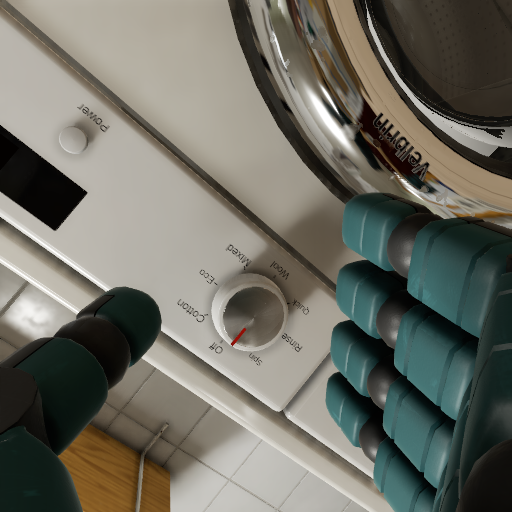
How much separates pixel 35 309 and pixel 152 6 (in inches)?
28.00

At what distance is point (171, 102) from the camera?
0.842ft

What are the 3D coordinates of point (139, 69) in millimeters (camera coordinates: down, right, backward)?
(-116, -73, -250)

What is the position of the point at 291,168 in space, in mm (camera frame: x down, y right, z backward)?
(-61, 25, -280)

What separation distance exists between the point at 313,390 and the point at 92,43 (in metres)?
0.279

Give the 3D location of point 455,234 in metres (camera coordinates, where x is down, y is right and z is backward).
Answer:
(-0.006, 0.054, -0.108)

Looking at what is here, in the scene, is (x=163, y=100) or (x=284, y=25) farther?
(x=163, y=100)

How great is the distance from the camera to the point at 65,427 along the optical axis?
11.5 centimetres

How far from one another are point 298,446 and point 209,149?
23.3cm

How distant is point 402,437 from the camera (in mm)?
136

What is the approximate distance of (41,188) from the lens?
0.800 ft

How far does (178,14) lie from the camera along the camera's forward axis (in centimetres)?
25.0

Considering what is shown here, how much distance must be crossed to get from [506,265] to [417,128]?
18.0cm

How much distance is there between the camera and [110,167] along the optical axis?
0.251 m

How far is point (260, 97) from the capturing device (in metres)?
0.268

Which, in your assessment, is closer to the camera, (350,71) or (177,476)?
(350,71)

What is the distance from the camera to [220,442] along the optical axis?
92.1 centimetres

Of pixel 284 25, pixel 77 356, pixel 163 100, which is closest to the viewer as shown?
pixel 77 356

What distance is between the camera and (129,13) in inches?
9.61

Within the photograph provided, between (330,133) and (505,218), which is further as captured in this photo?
(505,218)

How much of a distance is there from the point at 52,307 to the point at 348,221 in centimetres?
79.4

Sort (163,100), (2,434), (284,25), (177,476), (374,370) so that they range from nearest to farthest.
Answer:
(2,434), (374,370), (284,25), (163,100), (177,476)

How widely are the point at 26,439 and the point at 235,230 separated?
0.634 feet
